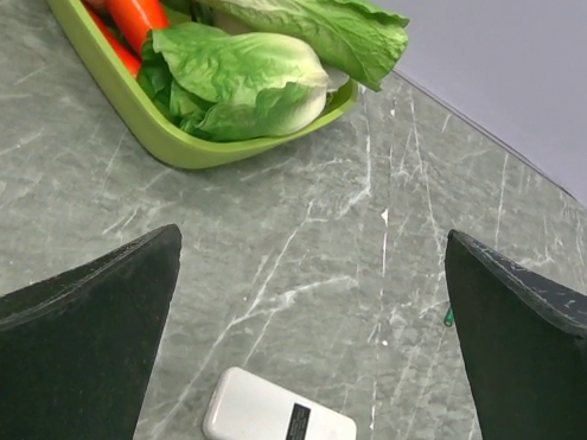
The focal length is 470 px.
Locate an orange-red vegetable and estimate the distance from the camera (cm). <136, 11>, 41 centimetres
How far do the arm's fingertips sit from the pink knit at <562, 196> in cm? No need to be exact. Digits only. not in the image
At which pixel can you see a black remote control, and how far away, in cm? not in this picture
